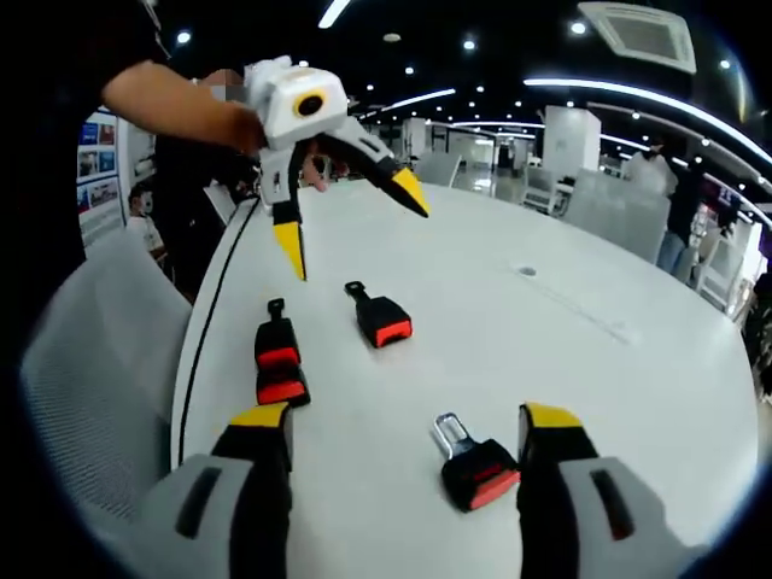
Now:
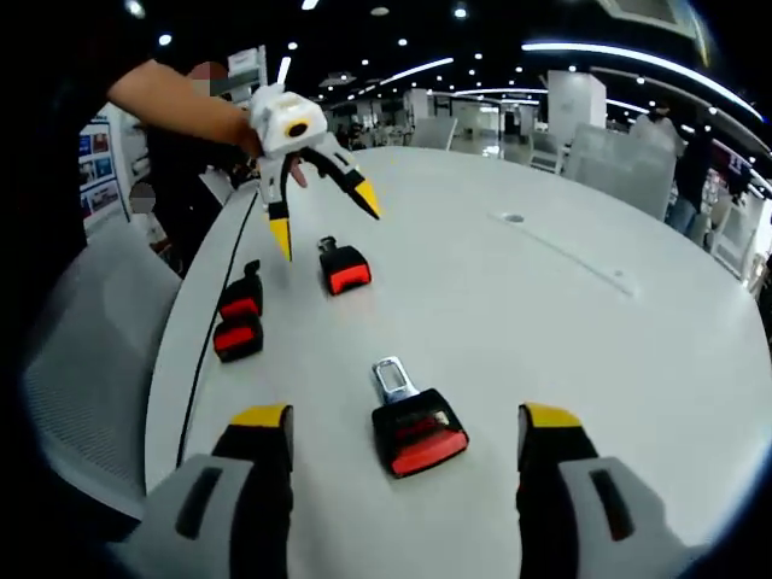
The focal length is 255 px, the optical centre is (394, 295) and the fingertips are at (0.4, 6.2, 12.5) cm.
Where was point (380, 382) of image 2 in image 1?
[441, 436]
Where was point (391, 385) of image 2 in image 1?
[451, 437]
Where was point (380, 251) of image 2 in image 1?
[411, 303]
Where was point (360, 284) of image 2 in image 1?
[400, 338]
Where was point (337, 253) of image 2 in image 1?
[373, 304]
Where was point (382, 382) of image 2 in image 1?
[443, 436]
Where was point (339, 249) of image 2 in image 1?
[373, 299]
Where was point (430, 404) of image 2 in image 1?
[494, 452]
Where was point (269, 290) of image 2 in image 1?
[303, 335]
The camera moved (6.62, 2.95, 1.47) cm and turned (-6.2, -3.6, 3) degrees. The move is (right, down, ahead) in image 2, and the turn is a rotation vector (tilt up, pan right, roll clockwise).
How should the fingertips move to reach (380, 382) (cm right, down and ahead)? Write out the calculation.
In image 1: (441, 436)
Lens distortion: too large to triangulate
Depth ≈ 18.1 cm
Right of the camera ≈ -1.1 cm
Down from the camera ≈ 6.5 cm
Offset = (right, down, depth) - fingertips = (-1.1, 6.5, 18.1) - (0.4, 6.2, 12.5) = (-1.5, 0.3, 5.6) cm
Would closing now pinch that exact spot? no
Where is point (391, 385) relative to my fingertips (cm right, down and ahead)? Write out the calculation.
In image 1: (451, 437)
Lens distortion: too large to triangulate
Depth ≈ 18.4 cm
Right of the camera ≈ -0.3 cm
Down from the camera ≈ 6.8 cm
Offset = (right, down, depth) - fingertips = (-0.3, 6.8, 18.4) - (0.4, 6.2, 12.5) = (-0.7, 0.6, 5.9) cm
Would closing now pinch that exact spot? no
